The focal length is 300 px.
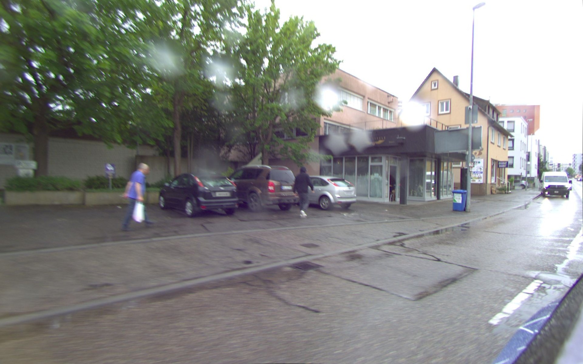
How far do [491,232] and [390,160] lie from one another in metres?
10.0

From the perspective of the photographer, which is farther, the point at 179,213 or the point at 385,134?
the point at 385,134

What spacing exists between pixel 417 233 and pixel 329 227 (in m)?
2.62

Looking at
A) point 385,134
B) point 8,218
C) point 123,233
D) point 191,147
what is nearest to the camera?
point 123,233

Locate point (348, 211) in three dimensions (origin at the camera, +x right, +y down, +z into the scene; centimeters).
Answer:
(262, 138, 1293)

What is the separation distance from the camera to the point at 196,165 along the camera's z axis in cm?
2131

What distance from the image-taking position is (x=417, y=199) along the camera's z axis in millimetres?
20725

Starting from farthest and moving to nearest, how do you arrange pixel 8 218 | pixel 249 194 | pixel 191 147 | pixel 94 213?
pixel 191 147, pixel 249 194, pixel 94 213, pixel 8 218

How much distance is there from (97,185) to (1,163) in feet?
14.4

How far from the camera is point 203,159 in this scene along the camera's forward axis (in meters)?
21.8

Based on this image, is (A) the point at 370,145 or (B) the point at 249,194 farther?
(A) the point at 370,145

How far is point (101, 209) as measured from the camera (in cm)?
1125

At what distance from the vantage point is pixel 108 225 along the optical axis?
27.3ft

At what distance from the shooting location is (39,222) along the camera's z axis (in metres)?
8.44

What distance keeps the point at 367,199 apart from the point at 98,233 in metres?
15.3

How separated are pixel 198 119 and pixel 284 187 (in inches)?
483

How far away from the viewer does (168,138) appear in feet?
63.9

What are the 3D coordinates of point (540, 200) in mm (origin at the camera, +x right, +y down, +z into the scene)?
(20206, 1666, 24034)

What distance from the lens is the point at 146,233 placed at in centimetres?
753

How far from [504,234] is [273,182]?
7.46 m

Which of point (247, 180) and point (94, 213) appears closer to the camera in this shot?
point (94, 213)

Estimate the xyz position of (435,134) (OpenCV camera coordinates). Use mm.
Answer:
(8401, -2392, 17137)

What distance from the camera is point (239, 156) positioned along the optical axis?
2818cm
